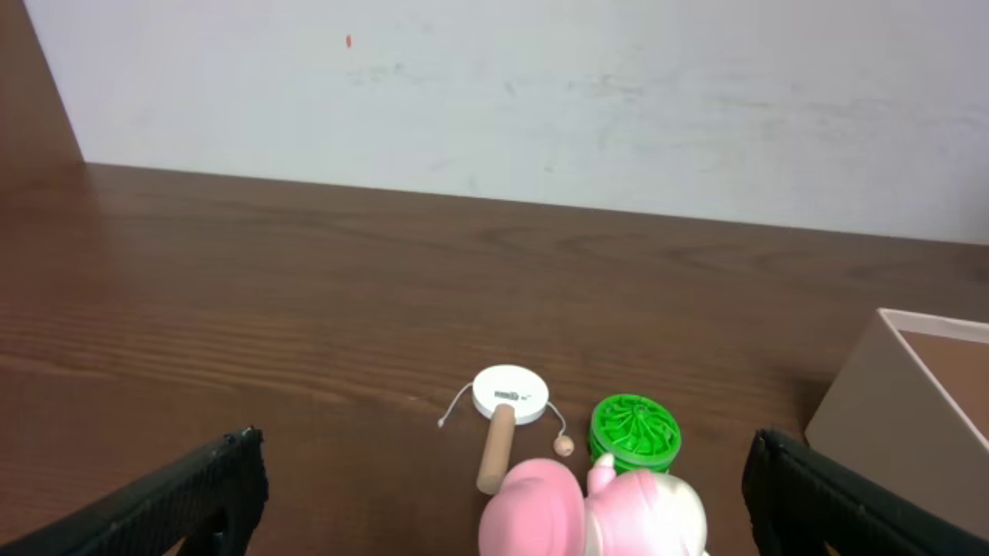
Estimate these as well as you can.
Cropping away the upper part of the picture bit by bit, which of the green round ridged toy near (634, 425) or the pink-and-white plush toy near (640, 518) is the last to remain?
=> The pink-and-white plush toy
When packing items in order from the camera's right side to its left side, would the gripper be packed before the green round ridged toy near (634, 425)?
=> No
Of the gripper's right or left sides in the wrist camera view, which one lacks the green round ridged toy near (634, 425)?
=> Left
